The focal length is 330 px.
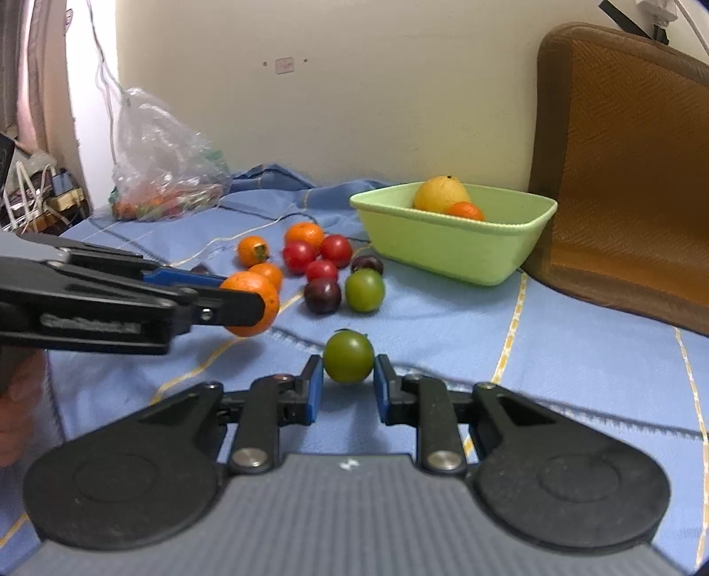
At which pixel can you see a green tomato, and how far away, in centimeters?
(348,356), 13.6 centimeters

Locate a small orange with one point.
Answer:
(465, 210)

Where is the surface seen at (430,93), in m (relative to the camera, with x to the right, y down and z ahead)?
(0.099, -0.231, 0.339)

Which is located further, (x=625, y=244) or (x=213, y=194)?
(x=213, y=194)

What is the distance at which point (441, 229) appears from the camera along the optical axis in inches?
9.19

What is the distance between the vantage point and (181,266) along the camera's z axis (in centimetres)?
30.8

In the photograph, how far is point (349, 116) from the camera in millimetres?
404

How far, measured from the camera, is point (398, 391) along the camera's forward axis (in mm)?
101

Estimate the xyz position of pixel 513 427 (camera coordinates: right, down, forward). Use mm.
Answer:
(38, 32, 64)

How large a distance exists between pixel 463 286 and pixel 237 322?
0.177 meters

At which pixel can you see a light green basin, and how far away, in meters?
(443, 247), 0.245 meters

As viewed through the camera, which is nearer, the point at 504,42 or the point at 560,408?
the point at 560,408

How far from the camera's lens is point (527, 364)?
0.568 feet

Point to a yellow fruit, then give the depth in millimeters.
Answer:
(440, 193), 329 millimeters

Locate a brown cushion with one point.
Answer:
[621,155]

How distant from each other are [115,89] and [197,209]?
0.546 meters

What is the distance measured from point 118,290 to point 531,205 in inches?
14.30

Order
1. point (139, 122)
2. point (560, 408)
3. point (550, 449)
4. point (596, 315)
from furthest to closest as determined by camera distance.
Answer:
point (139, 122) > point (596, 315) > point (560, 408) > point (550, 449)

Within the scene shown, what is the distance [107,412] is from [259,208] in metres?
0.358

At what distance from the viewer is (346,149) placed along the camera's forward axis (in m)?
0.434

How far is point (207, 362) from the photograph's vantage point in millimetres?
191

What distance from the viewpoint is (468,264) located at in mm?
240
